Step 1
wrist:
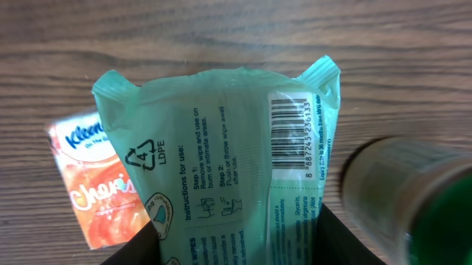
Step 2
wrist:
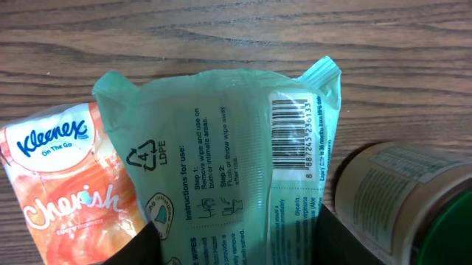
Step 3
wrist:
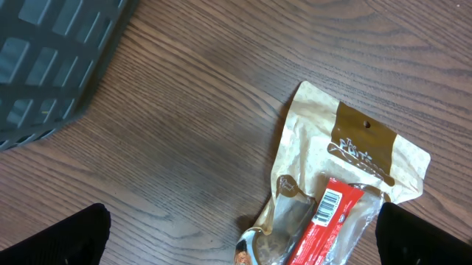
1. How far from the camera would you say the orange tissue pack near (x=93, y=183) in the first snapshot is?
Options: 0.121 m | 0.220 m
0.121 m
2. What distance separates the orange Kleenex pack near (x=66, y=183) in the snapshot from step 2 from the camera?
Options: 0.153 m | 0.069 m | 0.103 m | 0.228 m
0.103 m
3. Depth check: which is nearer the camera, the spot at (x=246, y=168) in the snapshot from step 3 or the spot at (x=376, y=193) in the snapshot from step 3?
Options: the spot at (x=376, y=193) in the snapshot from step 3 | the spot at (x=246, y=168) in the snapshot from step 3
the spot at (x=376, y=193) in the snapshot from step 3
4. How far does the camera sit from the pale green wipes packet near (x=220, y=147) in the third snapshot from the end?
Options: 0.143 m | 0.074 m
0.074 m
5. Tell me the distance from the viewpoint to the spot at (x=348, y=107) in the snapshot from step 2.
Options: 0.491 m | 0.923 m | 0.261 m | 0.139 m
0.139 m
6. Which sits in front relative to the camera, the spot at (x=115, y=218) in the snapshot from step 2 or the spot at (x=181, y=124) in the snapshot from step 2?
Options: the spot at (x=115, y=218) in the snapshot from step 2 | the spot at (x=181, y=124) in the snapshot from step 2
the spot at (x=181, y=124) in the snapshot from step 2
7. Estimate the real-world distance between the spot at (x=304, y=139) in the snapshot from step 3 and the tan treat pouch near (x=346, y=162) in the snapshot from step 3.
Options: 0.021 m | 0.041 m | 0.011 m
0.041 m
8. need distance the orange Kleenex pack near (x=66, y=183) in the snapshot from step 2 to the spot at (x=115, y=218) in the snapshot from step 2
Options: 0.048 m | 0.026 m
0.026 m
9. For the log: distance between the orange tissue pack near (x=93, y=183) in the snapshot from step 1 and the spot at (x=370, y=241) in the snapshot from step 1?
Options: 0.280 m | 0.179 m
0.179 m
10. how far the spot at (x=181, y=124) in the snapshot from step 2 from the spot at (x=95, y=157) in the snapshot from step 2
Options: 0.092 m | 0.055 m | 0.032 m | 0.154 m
0.055 m
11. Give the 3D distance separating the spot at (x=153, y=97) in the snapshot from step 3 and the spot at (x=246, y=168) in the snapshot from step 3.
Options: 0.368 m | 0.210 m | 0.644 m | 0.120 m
0.120 m
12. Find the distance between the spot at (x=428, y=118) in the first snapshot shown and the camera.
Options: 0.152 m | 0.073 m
0.152 m
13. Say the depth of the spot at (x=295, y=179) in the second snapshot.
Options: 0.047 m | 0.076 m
0.076 m
